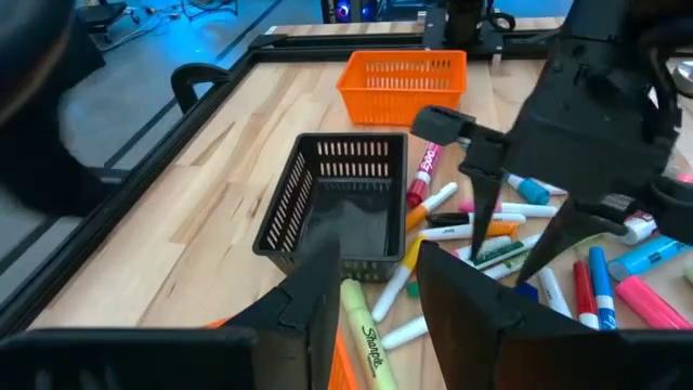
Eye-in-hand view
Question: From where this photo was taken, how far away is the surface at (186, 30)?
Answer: Roughly 3.6 meters.

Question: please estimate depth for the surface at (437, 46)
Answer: Roughly 0.6 meters.

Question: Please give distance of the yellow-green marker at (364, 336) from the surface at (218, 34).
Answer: Roughly 3.8 meters.

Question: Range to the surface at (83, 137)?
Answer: Roughly 2.3 meters.

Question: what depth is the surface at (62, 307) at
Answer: Roughly 0.3 meters.

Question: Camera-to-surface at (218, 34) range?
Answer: Roughly 3.4 meters.

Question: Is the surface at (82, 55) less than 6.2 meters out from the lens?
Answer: Yes.

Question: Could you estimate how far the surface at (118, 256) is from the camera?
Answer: Roughly 0.3 meters.

